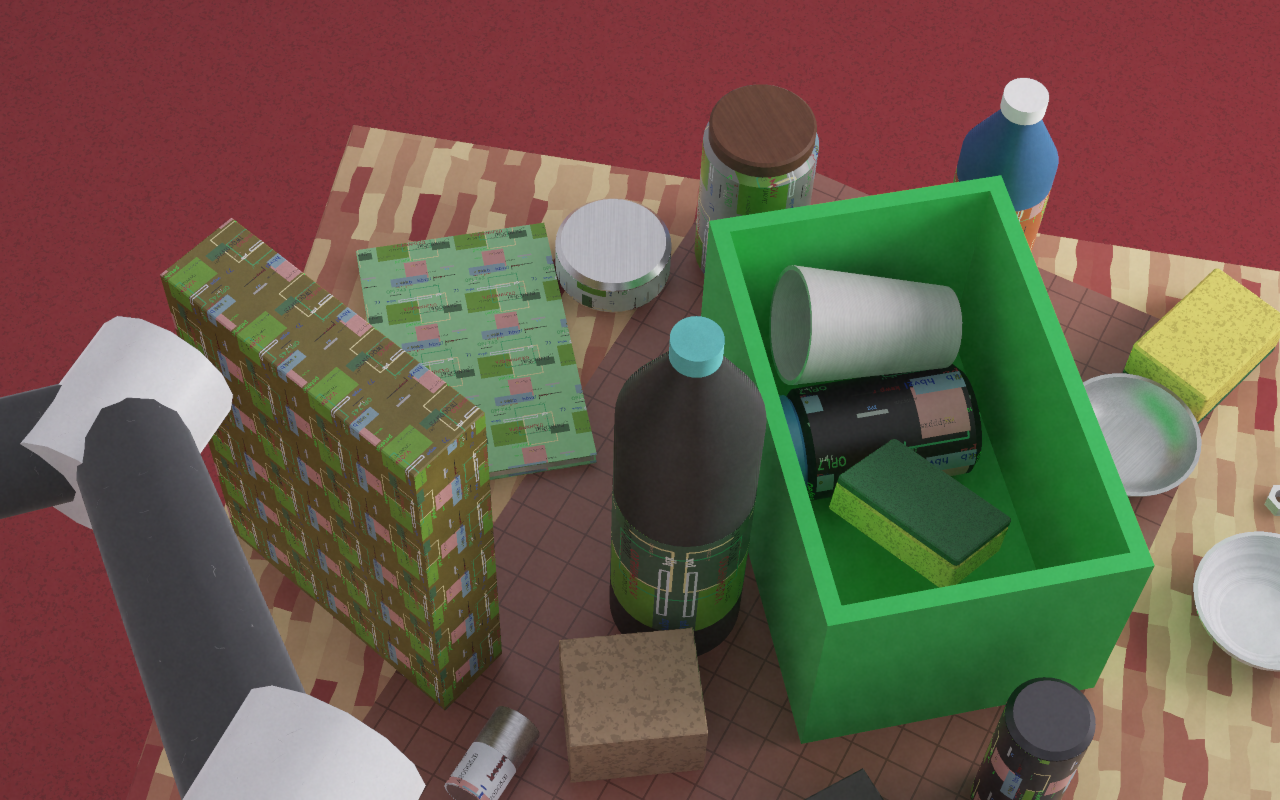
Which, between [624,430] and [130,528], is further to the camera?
[624,430]

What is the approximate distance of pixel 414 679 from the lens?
1337mm

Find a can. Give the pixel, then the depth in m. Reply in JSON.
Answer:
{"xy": [613, 255], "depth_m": 1.496}

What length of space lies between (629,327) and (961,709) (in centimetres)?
37.3

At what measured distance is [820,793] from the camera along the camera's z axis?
126.2cm

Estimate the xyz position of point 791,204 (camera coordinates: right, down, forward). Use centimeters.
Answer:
(10.6, -13.6, 143.7)

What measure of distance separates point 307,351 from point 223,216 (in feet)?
5.470

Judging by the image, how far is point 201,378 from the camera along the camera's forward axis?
1.016 metres

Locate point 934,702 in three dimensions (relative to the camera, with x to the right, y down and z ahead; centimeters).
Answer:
(18.9, 19.4, 132.0)

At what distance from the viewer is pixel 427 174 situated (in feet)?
5.175

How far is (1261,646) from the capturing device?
137.3cm

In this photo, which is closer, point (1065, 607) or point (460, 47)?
point (1065, 607)

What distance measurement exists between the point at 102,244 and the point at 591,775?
1618 mm

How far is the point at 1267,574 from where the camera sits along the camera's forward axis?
4.588ft

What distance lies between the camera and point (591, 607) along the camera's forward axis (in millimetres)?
1381

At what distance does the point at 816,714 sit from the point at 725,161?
382mm

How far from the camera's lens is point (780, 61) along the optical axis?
291.1 cm

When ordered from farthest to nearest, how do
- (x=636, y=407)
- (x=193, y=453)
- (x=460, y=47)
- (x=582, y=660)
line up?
(x=460, y=47), (x=582, y=660), (x=636, y=407), (x=193, y=453)

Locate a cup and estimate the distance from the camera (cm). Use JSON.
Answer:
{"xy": [859, 325], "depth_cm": 134.4}
